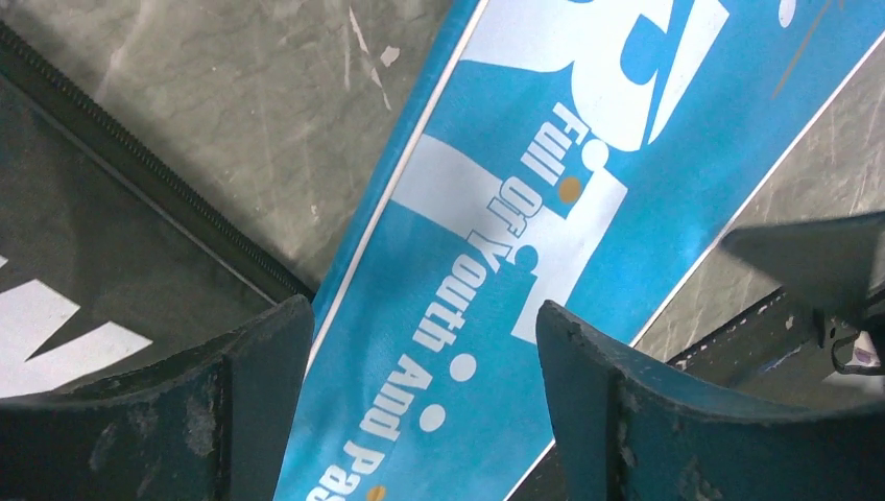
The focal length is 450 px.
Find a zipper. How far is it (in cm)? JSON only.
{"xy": [34, 77], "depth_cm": 13.5}
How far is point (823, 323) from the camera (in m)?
0.367
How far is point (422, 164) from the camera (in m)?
0.168
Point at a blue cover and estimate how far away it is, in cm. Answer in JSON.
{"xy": [606, 115], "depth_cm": 19.0}
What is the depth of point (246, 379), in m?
0.098
